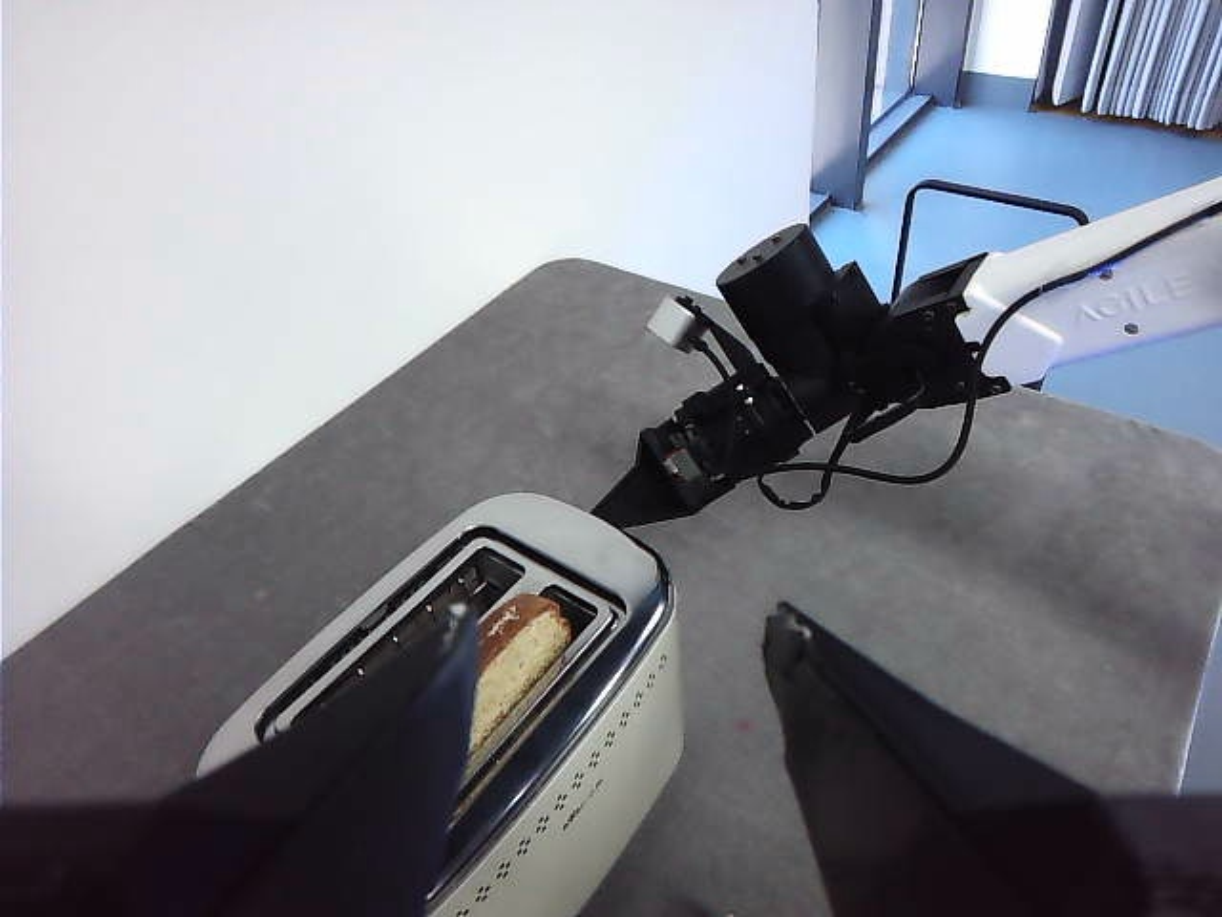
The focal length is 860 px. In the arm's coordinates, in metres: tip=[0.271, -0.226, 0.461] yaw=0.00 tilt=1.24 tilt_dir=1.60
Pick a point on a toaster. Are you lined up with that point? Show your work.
Toaster: at (594, 767)
Going straight down, the gripper lands: below the picture
Error right in the picture ≈ -0.048 m
Error up in the picture ≈ 0.159 m
Picture right, in the arm's axes = (cos(yaw), sin(yaw)) = (cos(0.00), sin(0.00)) = (1.000, 0.000)
Picture up, in the arm's axes = (-sin(yaw), cos(yaw)) = (0.000, 1.000)
Move = error right · picture right + error up · picture up = -0.048 · (1.000, 0.000) + 0.159 · (0.000, 1.000) = (-0.048, 0.159) m
Target = tip + move = (0.271, -0.226) + (-0.048, 0.159) = (0.223, -0.067) m
Length of the move = √((-0.048)² + 0.159²) = 0.166 m
Lined up (within 0.02 m)? 0.166 ≥ 0.02, so no
